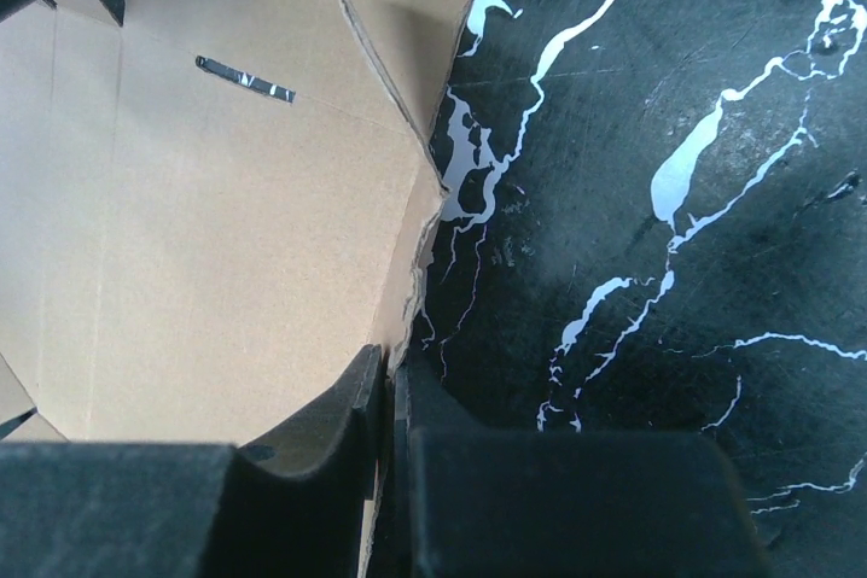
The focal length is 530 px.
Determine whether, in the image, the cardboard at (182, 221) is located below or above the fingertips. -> Above.
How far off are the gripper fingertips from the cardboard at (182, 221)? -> 0.136 m.
